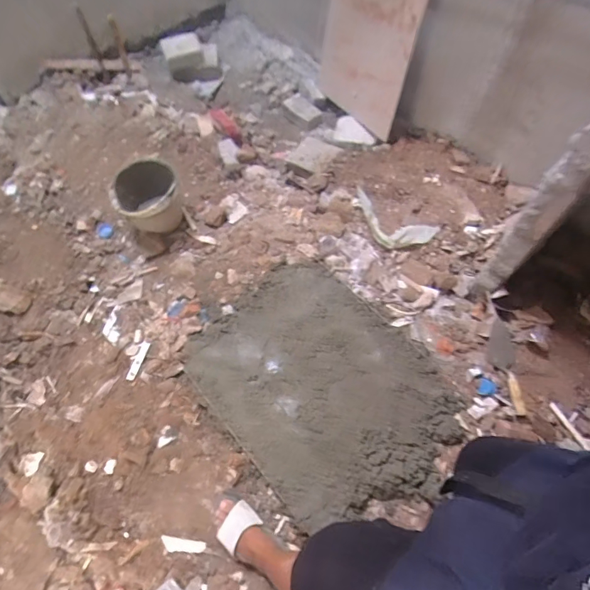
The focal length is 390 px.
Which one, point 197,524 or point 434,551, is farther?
point 197,524

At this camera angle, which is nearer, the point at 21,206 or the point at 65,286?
the point at 65,286

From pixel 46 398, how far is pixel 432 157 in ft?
5.866

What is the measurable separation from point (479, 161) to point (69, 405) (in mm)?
1892

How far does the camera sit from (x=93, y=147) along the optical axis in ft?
6.316

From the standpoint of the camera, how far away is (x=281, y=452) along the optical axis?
1135 millimetres

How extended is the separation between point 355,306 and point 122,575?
103.6 cm

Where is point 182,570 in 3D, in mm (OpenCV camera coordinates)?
(-294, 719, 1020)

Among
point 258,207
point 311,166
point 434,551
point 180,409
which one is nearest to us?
point 434,551

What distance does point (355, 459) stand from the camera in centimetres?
112.4

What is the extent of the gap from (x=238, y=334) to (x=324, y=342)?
29.2 centimetres

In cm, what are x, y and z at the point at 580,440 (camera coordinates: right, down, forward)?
(85.1, 43.5, 116.4)

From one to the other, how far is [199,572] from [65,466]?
1.739ft

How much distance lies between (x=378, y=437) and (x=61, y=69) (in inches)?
99.34

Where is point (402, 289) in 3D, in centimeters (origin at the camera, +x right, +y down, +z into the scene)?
(40.0, -2.2, 145.8)

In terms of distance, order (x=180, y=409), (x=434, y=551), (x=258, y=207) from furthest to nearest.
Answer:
(x=258, y=207)
(x=180, y=409)
(x=434, y=551)

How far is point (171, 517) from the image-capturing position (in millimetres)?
1098

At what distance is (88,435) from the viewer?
1.232 metres

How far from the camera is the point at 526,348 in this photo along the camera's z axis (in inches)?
50.62

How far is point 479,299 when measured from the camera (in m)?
1.400

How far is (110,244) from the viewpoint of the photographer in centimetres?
158.4

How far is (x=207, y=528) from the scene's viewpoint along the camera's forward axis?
1069mm

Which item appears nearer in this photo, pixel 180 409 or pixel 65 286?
pixel 180 409
